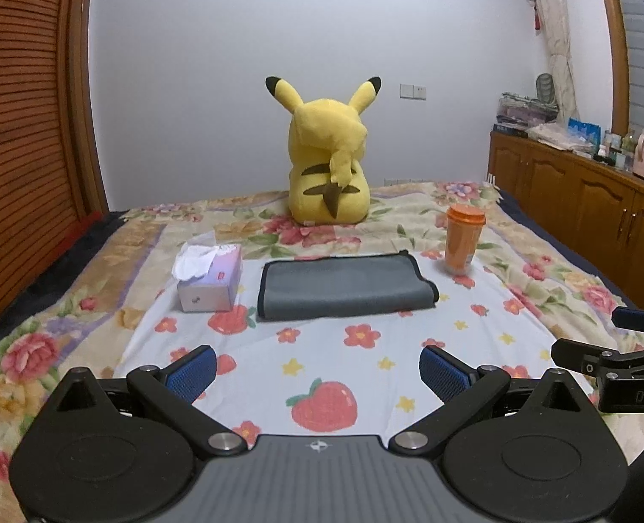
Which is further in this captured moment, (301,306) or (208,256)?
(208,256)

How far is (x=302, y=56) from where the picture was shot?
4.976ft

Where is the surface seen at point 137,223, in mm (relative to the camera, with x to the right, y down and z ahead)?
(-589, -128, 881)

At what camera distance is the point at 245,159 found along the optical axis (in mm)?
1763

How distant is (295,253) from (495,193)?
876 millimetres

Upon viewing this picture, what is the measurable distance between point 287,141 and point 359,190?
1.047 meters

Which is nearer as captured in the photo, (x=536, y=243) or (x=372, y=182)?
(x=536, y=243)

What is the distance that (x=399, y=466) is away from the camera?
0.050 meters

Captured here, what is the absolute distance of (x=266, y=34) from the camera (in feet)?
4.666

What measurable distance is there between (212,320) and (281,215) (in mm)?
540

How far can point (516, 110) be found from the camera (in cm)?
153.5

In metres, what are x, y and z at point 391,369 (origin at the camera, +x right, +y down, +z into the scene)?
(0.093, 0.143, 0.396)

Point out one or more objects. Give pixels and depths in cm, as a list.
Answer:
- grey towel (345, 286): 55.9 cm
- yellow Pikachu plush (328, 160): 83.2 cm
- orange lidded cup (464, 240): 57.5 cm
- tissue box (209, 279): 49.7 cm

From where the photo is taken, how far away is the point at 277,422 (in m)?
0.325

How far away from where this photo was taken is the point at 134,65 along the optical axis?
1359 mm

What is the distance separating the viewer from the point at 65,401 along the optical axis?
62 millimetres

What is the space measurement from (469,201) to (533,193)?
0.808 meters

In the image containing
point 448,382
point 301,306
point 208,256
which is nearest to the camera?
point 448,382
